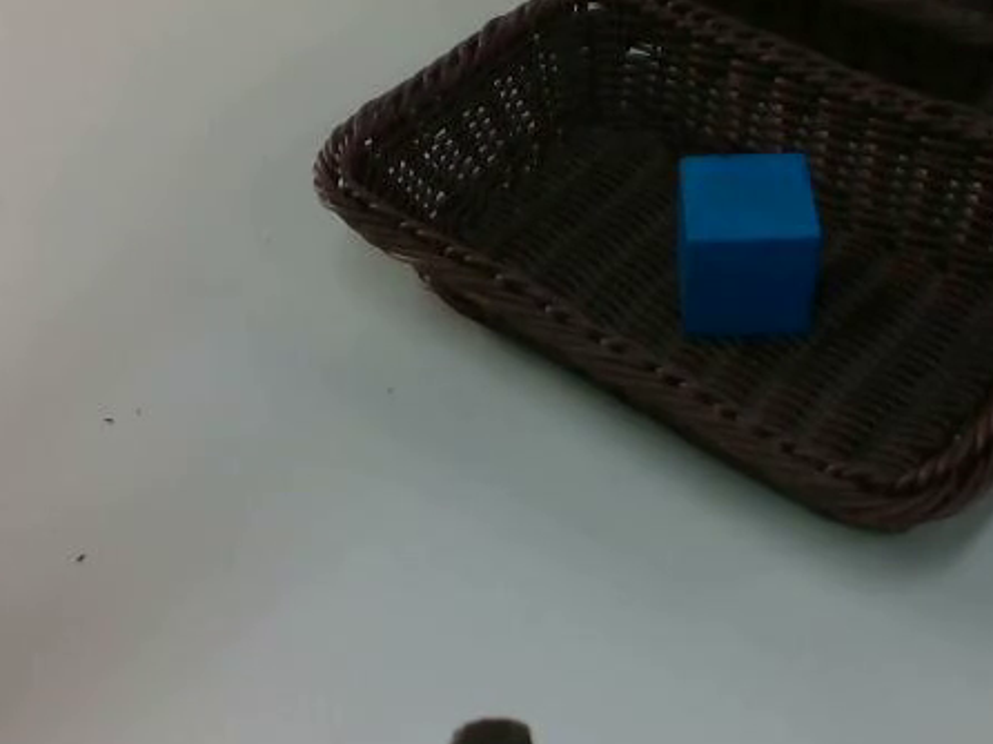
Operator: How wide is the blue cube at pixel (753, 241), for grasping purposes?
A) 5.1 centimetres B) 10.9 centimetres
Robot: A
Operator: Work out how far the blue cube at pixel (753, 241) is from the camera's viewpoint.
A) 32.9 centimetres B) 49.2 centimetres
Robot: B
